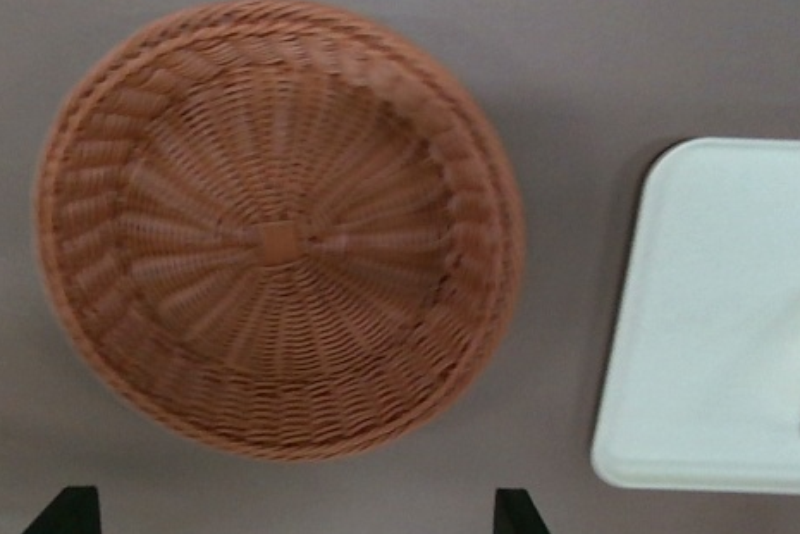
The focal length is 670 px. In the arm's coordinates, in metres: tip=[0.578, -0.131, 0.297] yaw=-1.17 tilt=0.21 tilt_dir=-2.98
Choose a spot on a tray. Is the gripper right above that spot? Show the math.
Tray: pixel (709, 326)
Where the gripper would land: (352, 205)
Offset right in the picture ≈ 0.248 m
Offset up in the picture ≈ -0.091 m
Picture right, in the arm's axes = (cos(yaw), sin(yaw)) = (cos(-1.17), sin(-1.17)) = (0.390, -0.921)
Picture up, in the arm's axes = (-sin(yaw), cos(yaw)) = (0.921, 0.390)
Move = offset right · picture right + offset up · picture up = 0.248 · (0.390, -0.921) + (-0.091) · (0.921, 0.390) = (0.013, -0.264) m
Goal = tip + move = (0.578, -0.131) + (0.013, -0.264) = (0.591, -0.395) m
Length of the move = √(0.013² + (-0.264)²) = 0.264 m
Lined up (within 0.02 m)? 0.264 ≥ 0.02, so no
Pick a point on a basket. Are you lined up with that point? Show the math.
Basket: pixel (277, 228)
Where the gripper would land: (352, 205)
Offset right in the picture ≈ -0.047 m
Offset up in the picture ≈ -0.015 m
Picture right, in the arm's axes = (cos(yaw), sin(yaw)) = (cos(-1.17), sin(-1.17)) = (0.390, -0.921)
Picture up, in the arm's axes = (-sin(yaw), cos(yaw)) = (0.921, 0.390)
Move = offset right · picture right + offset up · picture up = -0.047 · (0.390, -0.921) + (-0.015) · (0.921, 0.390) = (-0.032, 0.037) m
Goal = tip + move = (0.578, -0.131) + (-0.032, 0.037) = (0.546, -0.094) m
Length of the move = √((-0.032)² + 0.037²) = 0.049 m
Lined up (within 0.02 m)? 0.049 ≥ 0.02, so no
